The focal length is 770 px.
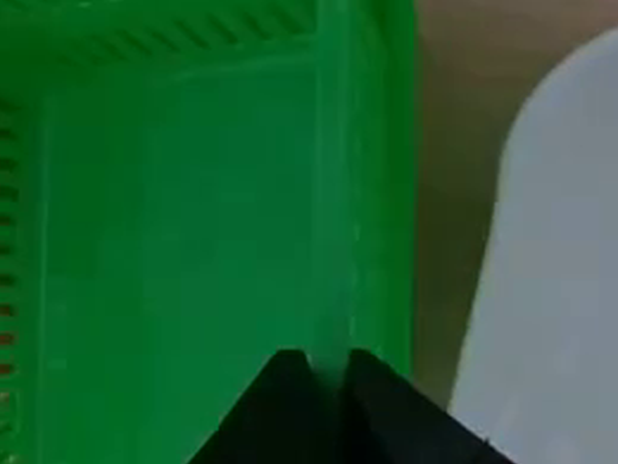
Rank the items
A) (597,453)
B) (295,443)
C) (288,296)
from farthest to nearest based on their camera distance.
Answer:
(597,453) > (288,296) > (295,443)

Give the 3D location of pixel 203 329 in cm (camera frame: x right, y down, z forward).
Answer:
(-2.5, 2.3, 18.2)

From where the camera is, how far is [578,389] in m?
0.199

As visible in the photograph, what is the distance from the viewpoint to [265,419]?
80 millimetres

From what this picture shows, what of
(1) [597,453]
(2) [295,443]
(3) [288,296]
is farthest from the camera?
(1) [597,453]

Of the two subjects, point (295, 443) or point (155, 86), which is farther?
point (155, 86)

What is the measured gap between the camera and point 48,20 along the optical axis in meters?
0.166

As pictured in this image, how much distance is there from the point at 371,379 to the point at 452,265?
12.2cm

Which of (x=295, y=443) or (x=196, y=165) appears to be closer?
(x=295, y=443)

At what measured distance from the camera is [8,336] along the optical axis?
189 mm

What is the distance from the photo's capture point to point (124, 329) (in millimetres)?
188

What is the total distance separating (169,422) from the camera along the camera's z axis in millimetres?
184

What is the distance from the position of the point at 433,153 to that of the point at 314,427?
0.438 feet

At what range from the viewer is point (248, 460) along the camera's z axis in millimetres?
70

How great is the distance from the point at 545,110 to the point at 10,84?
130mm

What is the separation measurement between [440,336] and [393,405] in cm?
13.4

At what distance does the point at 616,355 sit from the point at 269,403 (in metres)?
0.138

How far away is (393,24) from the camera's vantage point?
150mm

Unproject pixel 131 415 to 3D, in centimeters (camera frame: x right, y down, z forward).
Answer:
(-4.4, 4.5, 18.7)

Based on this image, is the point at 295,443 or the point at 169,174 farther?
the point at 169,174

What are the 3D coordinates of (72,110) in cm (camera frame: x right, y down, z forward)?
(-6.1, -3.1, 19.5)

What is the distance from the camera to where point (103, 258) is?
19.1cm

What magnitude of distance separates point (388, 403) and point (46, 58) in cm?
13.8
